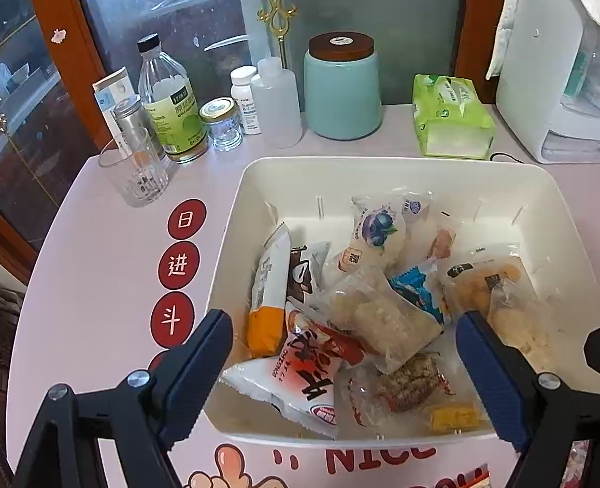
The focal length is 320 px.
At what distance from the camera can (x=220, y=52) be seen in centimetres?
41.7

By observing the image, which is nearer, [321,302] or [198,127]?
[321,302]

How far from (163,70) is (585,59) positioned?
1.887 feet

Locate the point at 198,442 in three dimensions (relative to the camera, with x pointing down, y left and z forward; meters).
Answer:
(0.180, 0.098, 0.241)

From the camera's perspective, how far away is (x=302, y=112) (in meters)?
0.457

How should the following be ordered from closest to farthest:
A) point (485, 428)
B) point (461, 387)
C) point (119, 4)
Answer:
1. point (485, 428)
2. point (461, 387)
3. point (119, 4)

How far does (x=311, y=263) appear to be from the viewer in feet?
0.987

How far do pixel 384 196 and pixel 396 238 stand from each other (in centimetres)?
5.5

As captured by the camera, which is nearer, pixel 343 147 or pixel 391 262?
pixel 391 262

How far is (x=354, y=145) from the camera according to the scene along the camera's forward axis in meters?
0.427

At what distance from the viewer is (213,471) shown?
0.223 metres

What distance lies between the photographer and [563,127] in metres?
0.287

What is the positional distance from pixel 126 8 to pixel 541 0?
57.8 centimetres

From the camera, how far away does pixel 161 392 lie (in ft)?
0.231

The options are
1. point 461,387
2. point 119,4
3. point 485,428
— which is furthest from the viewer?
point 119,4

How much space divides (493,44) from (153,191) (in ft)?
1.891

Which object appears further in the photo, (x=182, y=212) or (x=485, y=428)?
(x=182, y=212)

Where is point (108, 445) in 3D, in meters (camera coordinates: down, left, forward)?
(0.209, 0.208, 0.239)

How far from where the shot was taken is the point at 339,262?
0.960 feet

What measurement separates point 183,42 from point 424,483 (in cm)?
61.0

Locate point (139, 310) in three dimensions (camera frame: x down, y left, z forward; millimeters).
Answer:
(76, 184, 324)

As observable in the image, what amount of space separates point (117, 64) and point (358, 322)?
52.3 centimetres

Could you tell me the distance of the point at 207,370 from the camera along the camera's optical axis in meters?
0.092
